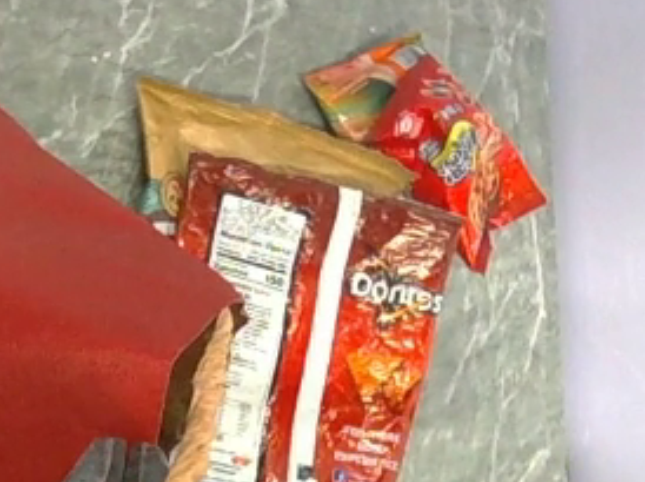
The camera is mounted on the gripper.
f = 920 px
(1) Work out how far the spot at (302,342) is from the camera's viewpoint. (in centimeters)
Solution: roughly 55 centimeters
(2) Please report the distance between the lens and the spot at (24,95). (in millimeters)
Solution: roughly 508 millimeters
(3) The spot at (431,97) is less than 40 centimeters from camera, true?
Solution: no
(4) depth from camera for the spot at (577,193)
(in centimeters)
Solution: roughly 98 centimeters
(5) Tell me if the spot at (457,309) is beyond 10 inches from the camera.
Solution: yes
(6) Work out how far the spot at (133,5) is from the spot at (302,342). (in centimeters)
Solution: roughly 23 centimeters
